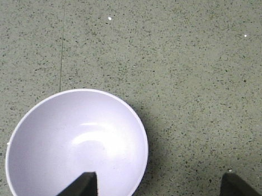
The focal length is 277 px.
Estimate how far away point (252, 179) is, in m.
0.314
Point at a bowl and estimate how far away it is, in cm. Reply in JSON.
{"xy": [77, 150], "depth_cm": 31.2}
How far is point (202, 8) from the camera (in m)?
0.405
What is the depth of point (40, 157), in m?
0.297
